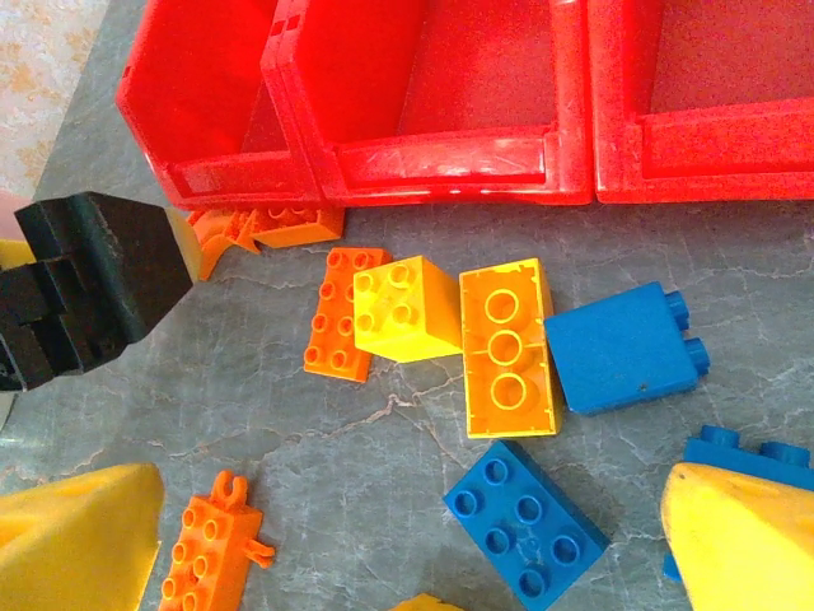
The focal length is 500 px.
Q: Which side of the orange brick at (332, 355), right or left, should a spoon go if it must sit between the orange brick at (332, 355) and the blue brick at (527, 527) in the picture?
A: Right.
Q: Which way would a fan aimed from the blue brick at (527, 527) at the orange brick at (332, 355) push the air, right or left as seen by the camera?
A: Left.
